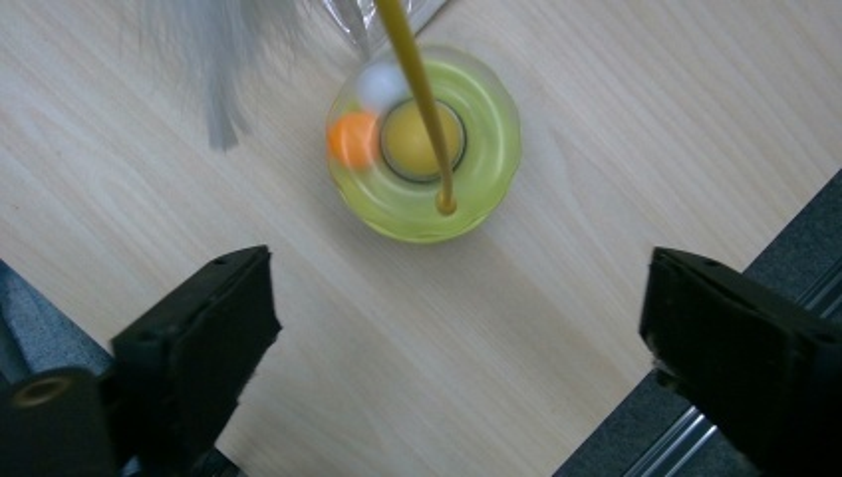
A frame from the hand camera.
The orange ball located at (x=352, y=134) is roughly 22 mm across.
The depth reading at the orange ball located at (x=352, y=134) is 188 mm.
